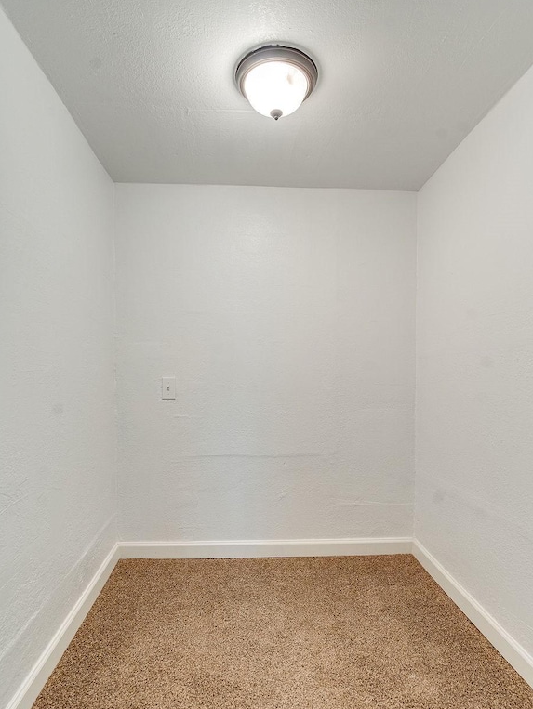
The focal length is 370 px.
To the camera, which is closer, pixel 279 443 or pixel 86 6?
pixel 86 6

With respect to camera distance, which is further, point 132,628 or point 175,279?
point 175,279

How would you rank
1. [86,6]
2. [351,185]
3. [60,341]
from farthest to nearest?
[351,185] → [60,341] → [86,6]

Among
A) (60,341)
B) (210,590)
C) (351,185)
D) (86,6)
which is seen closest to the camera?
(86,6)

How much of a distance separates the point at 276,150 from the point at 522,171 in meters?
1.13

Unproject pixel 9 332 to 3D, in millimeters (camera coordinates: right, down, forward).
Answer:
(-843, -72, 1242)

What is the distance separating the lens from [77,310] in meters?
1.78

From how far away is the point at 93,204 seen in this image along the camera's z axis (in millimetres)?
1995

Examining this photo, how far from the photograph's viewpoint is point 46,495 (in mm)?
1455

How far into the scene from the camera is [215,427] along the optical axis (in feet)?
7.66

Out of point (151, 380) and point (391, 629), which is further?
point (151, 380)

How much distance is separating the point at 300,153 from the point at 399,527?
2316 mm

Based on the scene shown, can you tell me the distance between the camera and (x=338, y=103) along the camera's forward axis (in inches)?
62.7

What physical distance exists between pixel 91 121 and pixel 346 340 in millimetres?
1758

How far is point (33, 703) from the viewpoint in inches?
51.0

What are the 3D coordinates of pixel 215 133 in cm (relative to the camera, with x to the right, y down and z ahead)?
(-24, -107, 182)

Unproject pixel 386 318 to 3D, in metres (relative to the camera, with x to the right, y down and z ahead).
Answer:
(0.78, -0.23, 2.38)

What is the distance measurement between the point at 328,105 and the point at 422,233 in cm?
106

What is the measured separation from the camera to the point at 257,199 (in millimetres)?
2354

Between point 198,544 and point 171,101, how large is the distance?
2.37 m

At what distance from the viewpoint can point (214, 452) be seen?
2.33 metres

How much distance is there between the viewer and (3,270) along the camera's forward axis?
1217 millimetres

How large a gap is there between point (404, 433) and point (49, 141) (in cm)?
238
